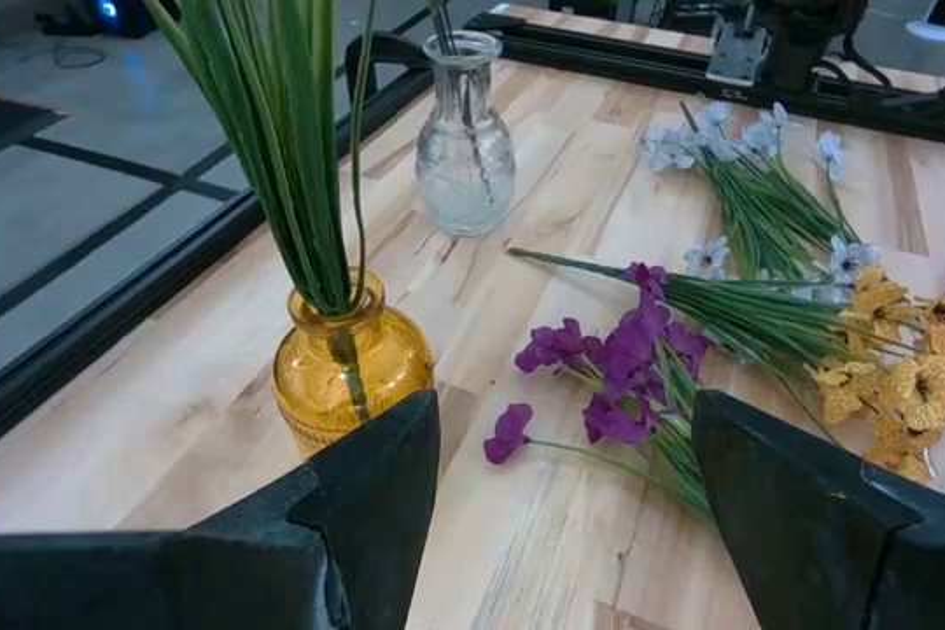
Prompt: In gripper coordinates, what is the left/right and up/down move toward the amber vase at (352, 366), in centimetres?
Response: 7 cm left, 3 cm down

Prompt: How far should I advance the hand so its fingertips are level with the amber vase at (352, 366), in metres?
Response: approximately 0.09 m

